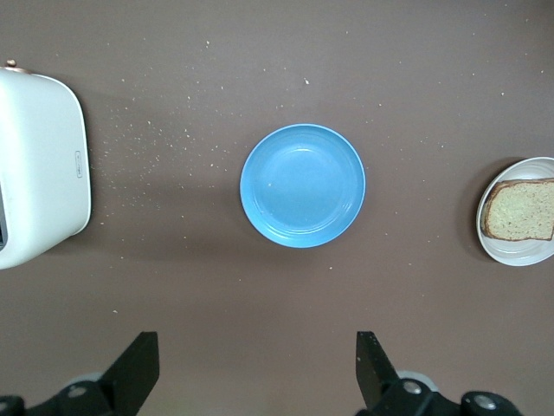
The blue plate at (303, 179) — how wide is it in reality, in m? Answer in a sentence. Width-wise, the blue plate at (303, 179) comes in at 0.197 m.
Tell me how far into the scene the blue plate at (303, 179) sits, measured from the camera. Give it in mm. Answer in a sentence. Measured from the camera, the blue plate at (303, 179) is 540 mm away.
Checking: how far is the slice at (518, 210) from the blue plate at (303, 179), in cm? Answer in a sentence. The slice at (518, 210) and the blue plate at (303, 179) are 39.3 cm apart.
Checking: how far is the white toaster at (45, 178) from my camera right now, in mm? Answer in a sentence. From where the picture was taken, the white toaster at (45, 178) is about 390 mm away.
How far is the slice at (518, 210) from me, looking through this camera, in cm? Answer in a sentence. Along the camera's viewing axis, the slice at (518, 210) is 59.2 cm out.
